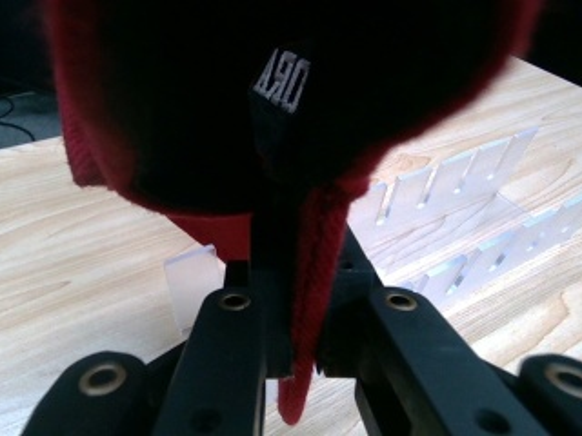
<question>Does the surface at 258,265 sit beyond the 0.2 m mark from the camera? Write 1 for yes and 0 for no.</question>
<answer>0</answer>
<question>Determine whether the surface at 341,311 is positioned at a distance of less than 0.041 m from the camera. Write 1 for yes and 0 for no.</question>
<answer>0</answer>
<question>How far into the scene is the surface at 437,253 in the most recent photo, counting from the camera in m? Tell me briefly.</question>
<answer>Estimated at 0.423 m.</answer>
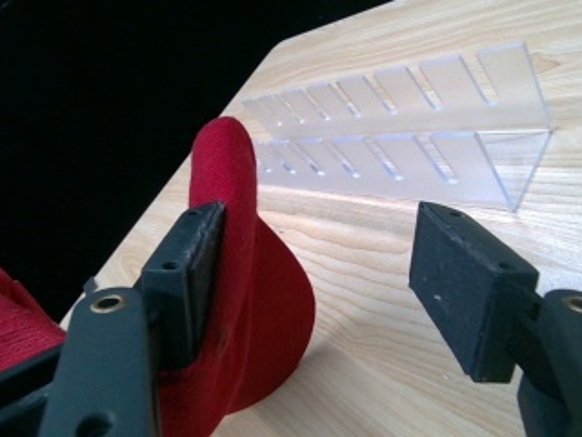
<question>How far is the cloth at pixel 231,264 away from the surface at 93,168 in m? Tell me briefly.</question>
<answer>Close to 0.799 m.</answer>
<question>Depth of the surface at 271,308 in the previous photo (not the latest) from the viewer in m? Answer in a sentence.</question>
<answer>The camera is 0.080 m from the surface at 271,308 in the previous photo (not the latest).</answer>
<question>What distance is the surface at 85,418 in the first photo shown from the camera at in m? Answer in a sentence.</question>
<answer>The surface at 85,418 in the first photo shown sits about 0.047 m away.</answer>
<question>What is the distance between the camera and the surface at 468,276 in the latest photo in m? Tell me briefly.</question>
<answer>Close to 0.082 m.</answer>
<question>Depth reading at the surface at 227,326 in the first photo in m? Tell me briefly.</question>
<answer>Estimated at 0.064 m.</answer>
